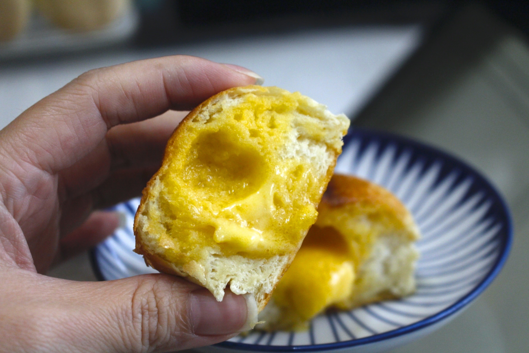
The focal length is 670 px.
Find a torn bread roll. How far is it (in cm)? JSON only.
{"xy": [238, 189], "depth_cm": 17.1}
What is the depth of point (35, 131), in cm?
16.6
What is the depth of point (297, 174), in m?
0.17
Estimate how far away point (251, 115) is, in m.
0.17
